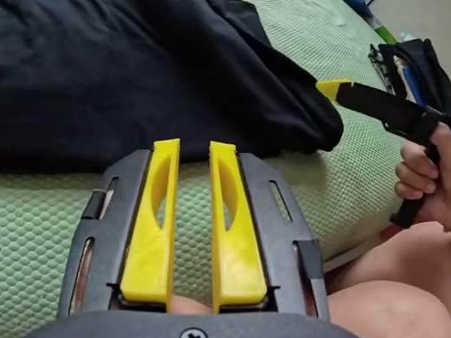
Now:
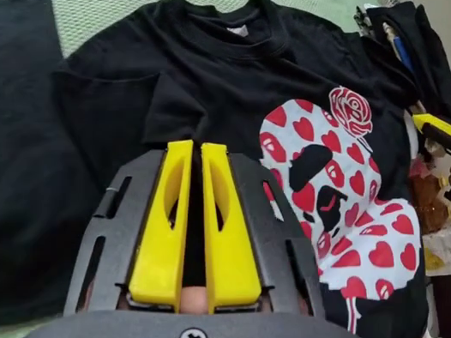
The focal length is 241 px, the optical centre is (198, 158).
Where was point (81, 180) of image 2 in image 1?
[100, 64]
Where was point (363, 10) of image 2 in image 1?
[376, 46]
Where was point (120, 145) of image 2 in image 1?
[140, 60]
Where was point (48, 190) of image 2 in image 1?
[69, 62]
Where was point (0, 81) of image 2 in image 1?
out of view
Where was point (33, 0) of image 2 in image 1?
out of view
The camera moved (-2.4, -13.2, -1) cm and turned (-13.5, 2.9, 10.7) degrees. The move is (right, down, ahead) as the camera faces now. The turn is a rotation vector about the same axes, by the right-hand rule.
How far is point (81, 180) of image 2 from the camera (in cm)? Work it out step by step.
Same point in image 1: (100, 64)
Lens distortion: too large to triangulate
Estimated depth ≈ 18.7 cm
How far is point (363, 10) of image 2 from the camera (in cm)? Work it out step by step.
Same point in image 1: (376, 46)
Lens distortion: too large to triangulate
Estimated depth ≈ 45.7 cm
